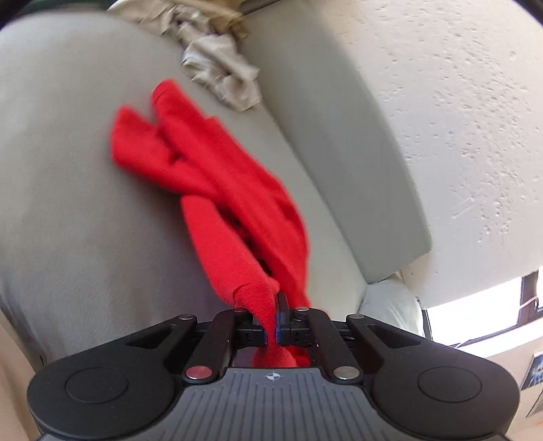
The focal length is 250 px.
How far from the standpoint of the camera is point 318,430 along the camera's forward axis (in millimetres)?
40

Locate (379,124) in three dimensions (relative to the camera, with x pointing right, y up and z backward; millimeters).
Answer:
(275, 299, -579)

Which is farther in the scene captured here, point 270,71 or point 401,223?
point 401,223

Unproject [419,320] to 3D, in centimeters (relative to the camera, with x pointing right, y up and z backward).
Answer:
(48.4, -27.4, -71.8)

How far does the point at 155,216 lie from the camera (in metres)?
0.202

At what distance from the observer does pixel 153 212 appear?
20.0 centimetres

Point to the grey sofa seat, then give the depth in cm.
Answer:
(68,190), 13.4 cm

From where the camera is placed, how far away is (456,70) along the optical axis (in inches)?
18.87

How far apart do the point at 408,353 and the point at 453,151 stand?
31.85 inches

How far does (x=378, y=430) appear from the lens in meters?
0.038

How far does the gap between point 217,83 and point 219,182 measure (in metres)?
0.285

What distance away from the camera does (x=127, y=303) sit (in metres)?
0.153

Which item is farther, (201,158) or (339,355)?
(201,158)

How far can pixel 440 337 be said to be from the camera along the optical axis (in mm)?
1093

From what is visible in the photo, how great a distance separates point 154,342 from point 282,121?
0.597 meters

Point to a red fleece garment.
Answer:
(217,190)

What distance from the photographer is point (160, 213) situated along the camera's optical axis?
206 millimetres

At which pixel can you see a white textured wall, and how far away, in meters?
(458,102), 0.528 meters

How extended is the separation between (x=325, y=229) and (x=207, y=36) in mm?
473

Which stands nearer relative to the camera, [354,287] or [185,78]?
[185,78]
